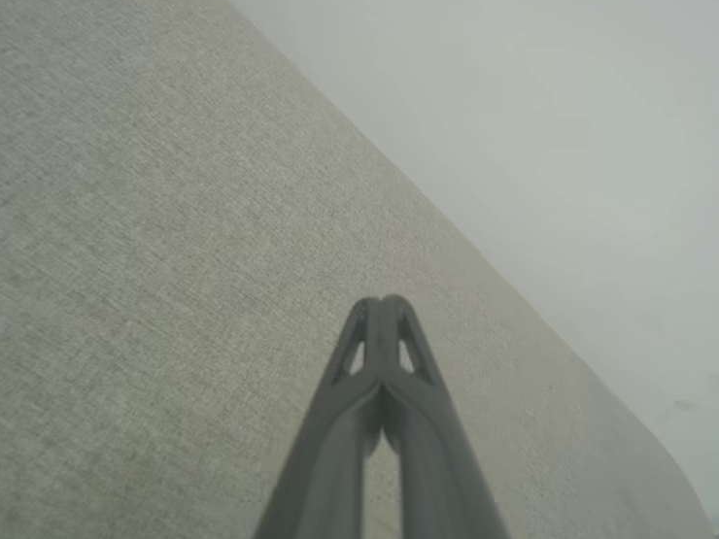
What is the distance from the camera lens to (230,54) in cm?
34.1

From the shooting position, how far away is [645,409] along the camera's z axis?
82.2cm

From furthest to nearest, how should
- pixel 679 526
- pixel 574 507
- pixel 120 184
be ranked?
pixel 679 526 → pixel 574 507 → pixel 120 184

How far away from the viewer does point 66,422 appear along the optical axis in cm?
14.9

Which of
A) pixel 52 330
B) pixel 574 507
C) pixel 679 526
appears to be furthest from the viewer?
pixel 679 526

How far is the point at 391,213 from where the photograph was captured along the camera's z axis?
37.1cm

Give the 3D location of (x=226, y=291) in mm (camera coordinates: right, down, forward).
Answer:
(-58, 10, 216)

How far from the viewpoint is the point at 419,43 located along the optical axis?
1.811 feet

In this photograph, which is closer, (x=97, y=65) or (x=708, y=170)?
(x=97, y=65)

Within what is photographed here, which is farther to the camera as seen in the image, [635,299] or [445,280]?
[635,299]

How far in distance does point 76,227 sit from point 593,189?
0.602m

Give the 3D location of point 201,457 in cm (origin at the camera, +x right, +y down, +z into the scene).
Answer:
(-5.5, 6.6, 17.1)

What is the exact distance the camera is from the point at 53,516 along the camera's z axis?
5.36 inches

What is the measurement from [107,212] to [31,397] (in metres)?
0.079

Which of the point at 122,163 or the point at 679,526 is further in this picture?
the point at 679,526

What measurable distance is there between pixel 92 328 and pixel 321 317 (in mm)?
107

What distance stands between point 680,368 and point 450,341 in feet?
2.167

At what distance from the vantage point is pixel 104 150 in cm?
21.2

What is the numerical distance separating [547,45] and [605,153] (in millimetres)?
157

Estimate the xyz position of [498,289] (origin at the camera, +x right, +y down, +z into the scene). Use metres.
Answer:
(0.133, 0.019, 0.446)

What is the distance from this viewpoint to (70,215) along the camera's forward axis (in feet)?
0.608

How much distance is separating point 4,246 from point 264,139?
17.0 cm

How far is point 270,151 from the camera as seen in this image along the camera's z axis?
0.302m
